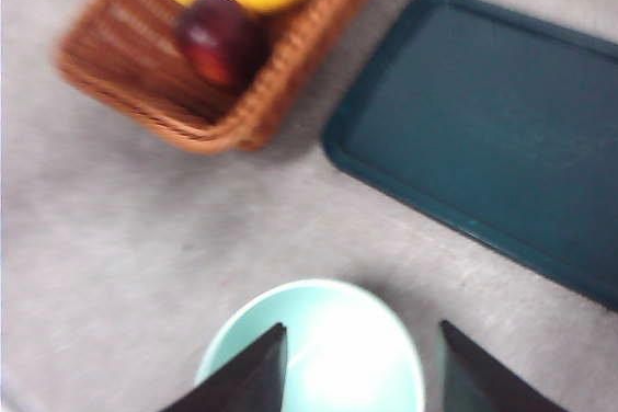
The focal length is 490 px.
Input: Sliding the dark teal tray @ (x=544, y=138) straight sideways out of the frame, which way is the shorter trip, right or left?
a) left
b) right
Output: b)
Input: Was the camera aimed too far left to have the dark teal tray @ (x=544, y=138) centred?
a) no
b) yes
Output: b)
